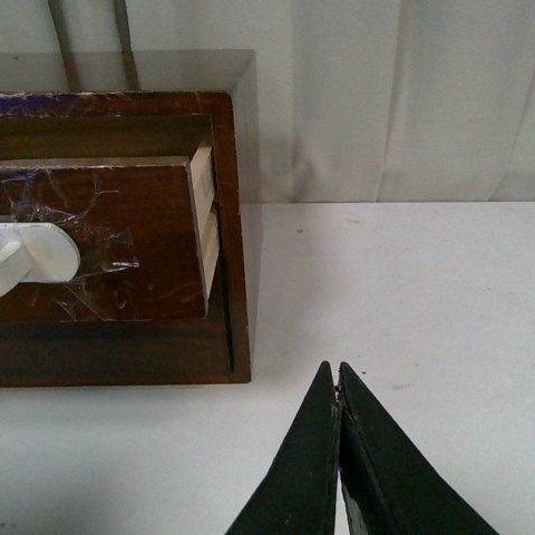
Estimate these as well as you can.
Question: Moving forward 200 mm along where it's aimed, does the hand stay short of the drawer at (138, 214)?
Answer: no

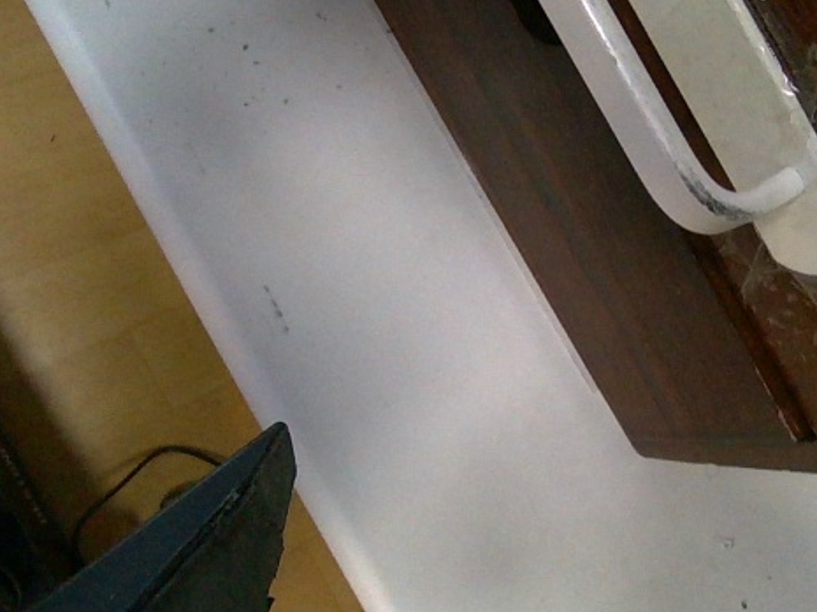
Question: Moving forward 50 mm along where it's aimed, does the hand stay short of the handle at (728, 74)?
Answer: yes

